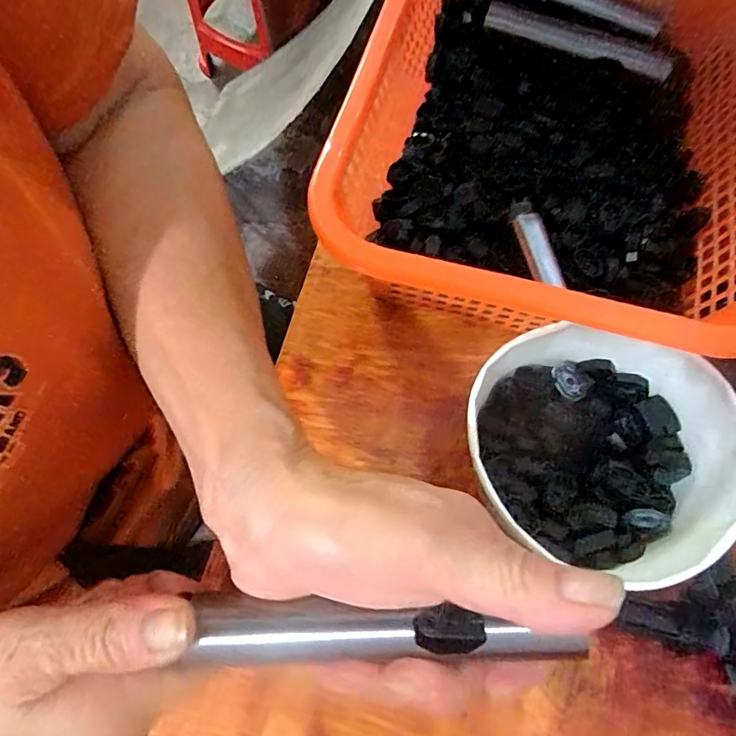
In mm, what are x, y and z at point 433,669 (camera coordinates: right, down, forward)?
(21, 99, 169)

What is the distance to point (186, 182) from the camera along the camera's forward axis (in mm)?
238

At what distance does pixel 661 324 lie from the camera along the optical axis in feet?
0.783

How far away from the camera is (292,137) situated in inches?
26.03

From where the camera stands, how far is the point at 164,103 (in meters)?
0.246

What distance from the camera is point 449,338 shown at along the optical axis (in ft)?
1.104

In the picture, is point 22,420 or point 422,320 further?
point 422,320

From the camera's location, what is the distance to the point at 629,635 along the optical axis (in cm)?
26.8

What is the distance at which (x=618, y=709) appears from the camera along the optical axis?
26.2 centimetres

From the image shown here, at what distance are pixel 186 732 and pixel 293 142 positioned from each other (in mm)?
628

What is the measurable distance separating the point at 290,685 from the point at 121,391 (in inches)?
6.77

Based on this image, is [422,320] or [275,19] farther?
[275,19]

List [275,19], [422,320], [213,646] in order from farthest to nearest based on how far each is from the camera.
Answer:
[275,19]
[422,320]
[213,646]

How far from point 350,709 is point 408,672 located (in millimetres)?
122

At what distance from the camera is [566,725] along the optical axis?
0.848 feet

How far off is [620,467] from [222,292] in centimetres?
22.7

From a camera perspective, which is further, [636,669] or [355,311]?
[355,311]

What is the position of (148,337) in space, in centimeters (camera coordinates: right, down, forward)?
(-9.1, -1.3, 21.4)

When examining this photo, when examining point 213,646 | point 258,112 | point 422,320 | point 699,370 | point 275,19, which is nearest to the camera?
point 213,646

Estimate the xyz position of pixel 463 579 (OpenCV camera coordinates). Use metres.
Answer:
(0.029, 0.064, 0.157)

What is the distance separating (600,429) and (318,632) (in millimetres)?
194

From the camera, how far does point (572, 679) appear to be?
26.4 centimetres

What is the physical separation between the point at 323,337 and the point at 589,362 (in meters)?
0.163
